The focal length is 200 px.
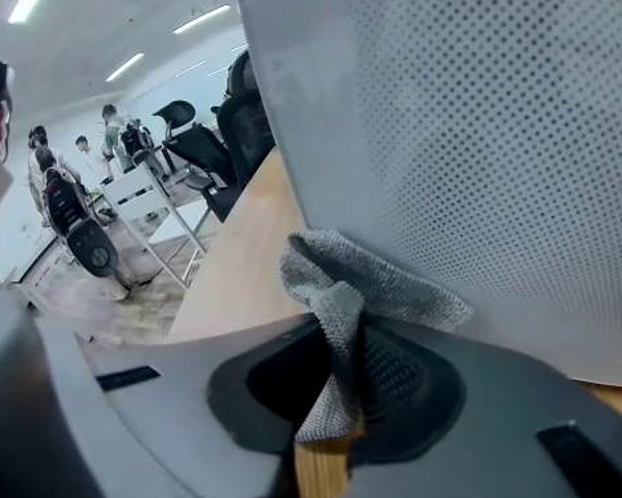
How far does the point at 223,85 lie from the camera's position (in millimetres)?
3845

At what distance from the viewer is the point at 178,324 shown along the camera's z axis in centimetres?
20.1

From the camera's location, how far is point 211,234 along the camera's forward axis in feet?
6.250

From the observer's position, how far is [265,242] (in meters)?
0.265

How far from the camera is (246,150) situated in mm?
668

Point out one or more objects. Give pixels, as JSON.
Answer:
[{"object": "grey cloth", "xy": [344, 300]}]

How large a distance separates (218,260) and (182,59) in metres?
6.153

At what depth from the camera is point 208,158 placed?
124.9 centimetres

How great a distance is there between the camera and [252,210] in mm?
339

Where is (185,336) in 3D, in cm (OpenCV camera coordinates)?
(-12.8, 9.1, 18.9)

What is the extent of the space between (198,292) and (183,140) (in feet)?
4.239

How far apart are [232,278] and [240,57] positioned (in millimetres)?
674

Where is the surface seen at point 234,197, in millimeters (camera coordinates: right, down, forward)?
(-423, -269, 1052)

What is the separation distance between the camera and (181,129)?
40.50 inches

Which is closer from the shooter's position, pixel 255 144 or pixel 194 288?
pixel 194 288

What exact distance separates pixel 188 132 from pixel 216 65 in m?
4.649
